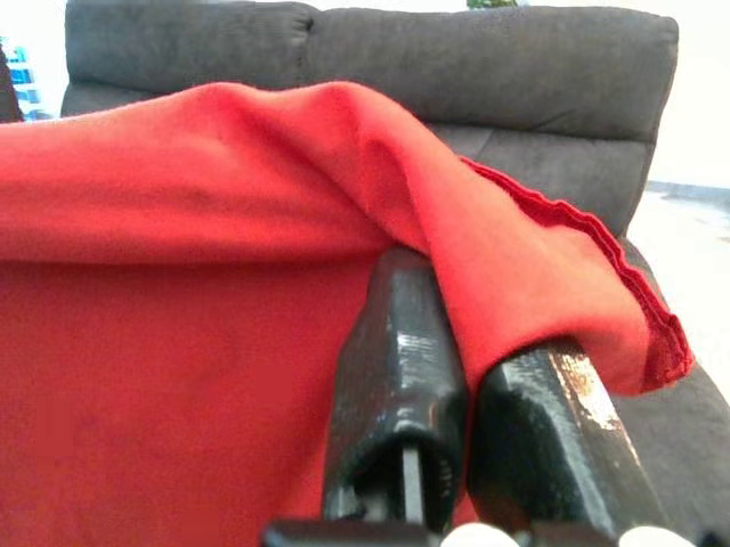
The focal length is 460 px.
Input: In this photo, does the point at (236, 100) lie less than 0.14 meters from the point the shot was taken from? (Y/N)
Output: Y
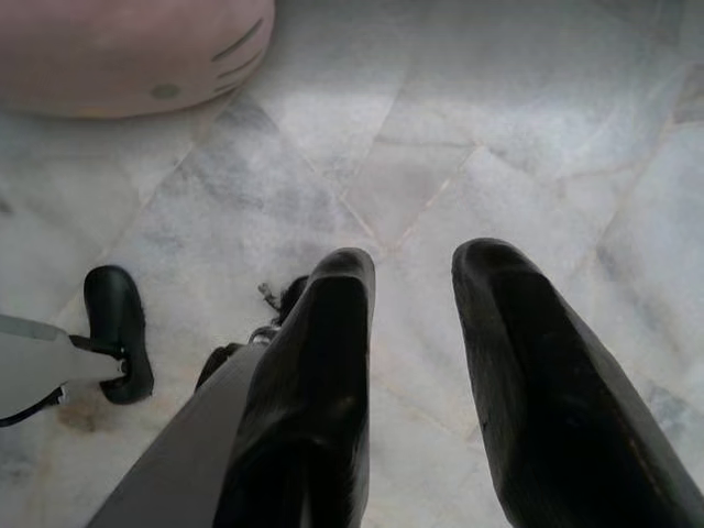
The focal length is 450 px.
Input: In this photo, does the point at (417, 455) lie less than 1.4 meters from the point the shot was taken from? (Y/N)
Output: Y
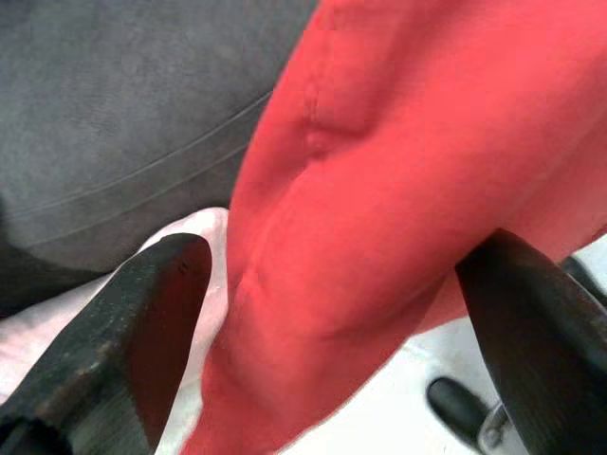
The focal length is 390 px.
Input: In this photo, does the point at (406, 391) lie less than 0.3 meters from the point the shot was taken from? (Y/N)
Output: N
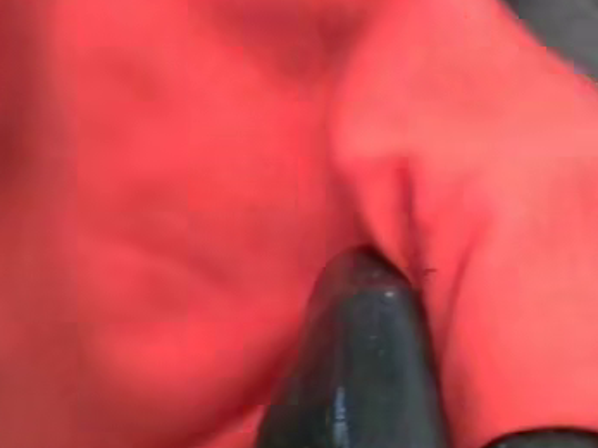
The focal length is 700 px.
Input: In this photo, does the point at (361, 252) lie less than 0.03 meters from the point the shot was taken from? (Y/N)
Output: N
